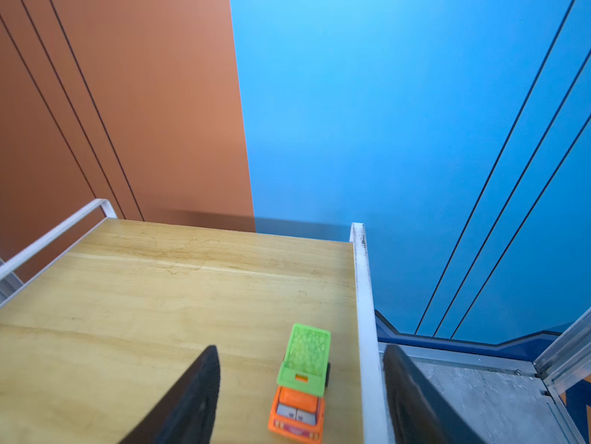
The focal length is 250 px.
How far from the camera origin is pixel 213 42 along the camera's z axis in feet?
0.892

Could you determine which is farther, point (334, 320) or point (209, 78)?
point (209, 78)

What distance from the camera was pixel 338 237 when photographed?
40.7 cm

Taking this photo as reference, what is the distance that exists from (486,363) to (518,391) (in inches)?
2.28

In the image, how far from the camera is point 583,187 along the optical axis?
30.7cm

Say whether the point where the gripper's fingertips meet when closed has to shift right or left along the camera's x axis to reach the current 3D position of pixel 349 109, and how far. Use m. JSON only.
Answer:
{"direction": "right", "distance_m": 0.064}

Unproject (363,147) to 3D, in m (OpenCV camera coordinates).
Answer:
(0.088, -0.090, 0.317)

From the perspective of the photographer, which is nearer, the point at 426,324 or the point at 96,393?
the point at 96,393

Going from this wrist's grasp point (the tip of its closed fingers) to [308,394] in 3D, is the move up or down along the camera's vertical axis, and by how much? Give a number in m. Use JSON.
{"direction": "down", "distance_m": 0.036}

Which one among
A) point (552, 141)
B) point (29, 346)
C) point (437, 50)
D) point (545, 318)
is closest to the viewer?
point (29, 346)

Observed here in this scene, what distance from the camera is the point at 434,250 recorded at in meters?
0.397

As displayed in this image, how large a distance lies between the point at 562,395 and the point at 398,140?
1.927ft

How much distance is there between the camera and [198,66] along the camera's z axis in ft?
0.945

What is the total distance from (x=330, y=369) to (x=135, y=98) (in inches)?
14.35

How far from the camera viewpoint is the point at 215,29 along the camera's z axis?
0.265 m

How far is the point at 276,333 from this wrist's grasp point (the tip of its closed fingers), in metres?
0.099

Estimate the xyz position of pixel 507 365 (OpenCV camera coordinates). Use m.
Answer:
(0.434, 0.274, 0.508)

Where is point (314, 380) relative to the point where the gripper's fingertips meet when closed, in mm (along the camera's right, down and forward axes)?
(9, 30, 37)

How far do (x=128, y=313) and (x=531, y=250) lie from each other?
0.520 metres

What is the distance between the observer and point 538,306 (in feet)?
1.429

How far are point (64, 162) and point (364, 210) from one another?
1.548 ft

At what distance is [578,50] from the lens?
233mm

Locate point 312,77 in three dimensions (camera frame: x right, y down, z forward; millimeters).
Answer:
(19, -154, 278)

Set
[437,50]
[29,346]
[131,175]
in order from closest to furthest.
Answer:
[29,346]
[437,50]
[131,175]

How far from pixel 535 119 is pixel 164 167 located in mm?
479

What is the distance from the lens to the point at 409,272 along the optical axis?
431 mm

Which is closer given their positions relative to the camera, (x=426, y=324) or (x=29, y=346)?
(x=29, y=346)
